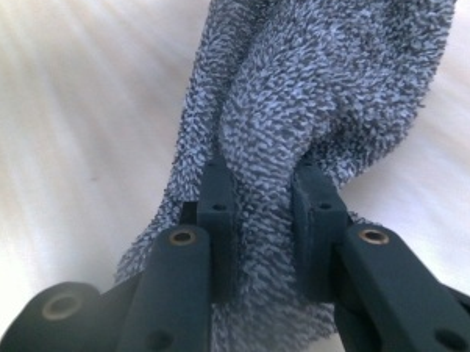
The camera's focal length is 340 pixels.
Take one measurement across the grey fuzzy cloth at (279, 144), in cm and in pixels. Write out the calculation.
Actual size ≈ 5.9 cm
Opposite edges: (183, 111), (362, 173)
Size in pixels = √((362 - 183)² + (173 - 111)²) = 189 px
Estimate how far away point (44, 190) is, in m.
0.182
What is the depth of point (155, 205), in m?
0.162
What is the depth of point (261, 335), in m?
0.084
